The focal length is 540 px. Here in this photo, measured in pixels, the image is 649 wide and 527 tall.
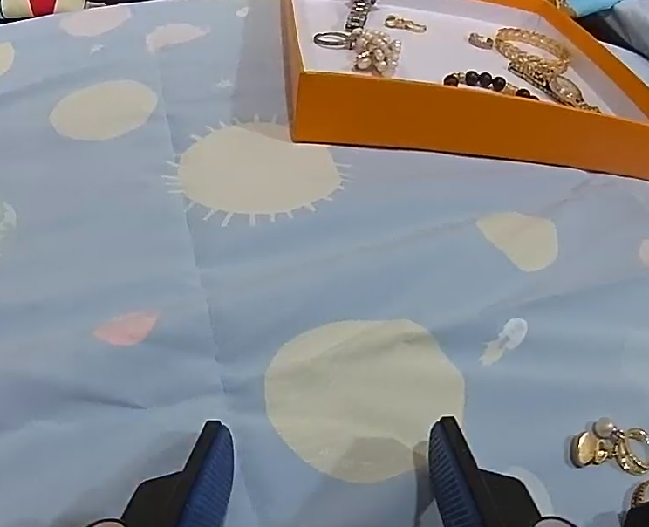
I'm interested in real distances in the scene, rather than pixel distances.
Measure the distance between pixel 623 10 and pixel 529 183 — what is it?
347mm

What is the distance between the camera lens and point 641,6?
412mm

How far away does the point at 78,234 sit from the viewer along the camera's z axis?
16.8 cm

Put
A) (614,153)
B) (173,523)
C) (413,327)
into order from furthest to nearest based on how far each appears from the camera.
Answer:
(614,153) > (413,327) > (173,523)

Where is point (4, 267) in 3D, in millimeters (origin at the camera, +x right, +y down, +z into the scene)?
(-105, 0, 154)

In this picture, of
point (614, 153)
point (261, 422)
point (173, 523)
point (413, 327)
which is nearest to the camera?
point (173, 523)

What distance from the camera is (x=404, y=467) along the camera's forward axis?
12.7cm

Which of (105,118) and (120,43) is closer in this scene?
(105,118)

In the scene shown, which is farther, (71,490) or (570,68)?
(570,68)

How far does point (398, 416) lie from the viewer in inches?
5.37

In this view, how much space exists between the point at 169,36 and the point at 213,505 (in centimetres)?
26.4

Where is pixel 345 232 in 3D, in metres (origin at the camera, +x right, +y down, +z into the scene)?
(0.007, -0.011, 0.183)

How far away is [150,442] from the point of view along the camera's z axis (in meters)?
0.124

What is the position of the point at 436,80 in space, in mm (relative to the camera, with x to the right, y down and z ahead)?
(61, -101, 282)

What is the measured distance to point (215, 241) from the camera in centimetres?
17.3

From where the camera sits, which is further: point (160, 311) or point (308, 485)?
point (160, 311)

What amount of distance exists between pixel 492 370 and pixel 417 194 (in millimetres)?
79

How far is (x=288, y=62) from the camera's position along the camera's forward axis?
25.2 centimetres

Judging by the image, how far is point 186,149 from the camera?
0.206 meters

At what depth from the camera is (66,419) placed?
0.124 metres

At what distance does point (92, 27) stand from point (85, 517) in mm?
285

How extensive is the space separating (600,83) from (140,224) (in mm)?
295

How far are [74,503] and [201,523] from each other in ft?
0.137
